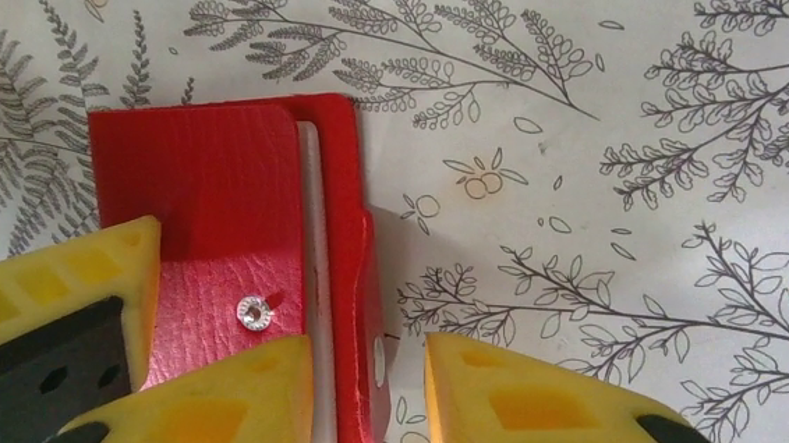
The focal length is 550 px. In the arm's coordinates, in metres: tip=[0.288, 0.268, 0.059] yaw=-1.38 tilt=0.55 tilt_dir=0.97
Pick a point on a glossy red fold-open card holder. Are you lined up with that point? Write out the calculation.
Glossy red fold-open card holder: pixel (251, 184)
Where the gripper would land: (438, 285)
Gap right in the image: about -0.044 m
Gap up in the image: about 0.026 m
Image right, in the arm's axes = (cos(yaw), sin(yaw)) = (cos(-1.38), sin(-1.38)) = (0.190, -0.982)
Image up, in the arm's axes = (-sin(yaw), cos(yaw)) = (0.982, 0.190)
Move = gap right * image right + gap up * image up = -0.044 * (0.190, -0.982) + 0.026 * (0.982, 0.190) = (0.017, 0.048) m
New position = tip + move = (0.288, 0.268) + (0.017, 0.048) = (0.305, 0.316) m
Length of the move = sqrt(0.017^2 + 0.048^2) = 0.051 m
Lined up (within 0.02 m)? 0.051 >= 0.02, so no
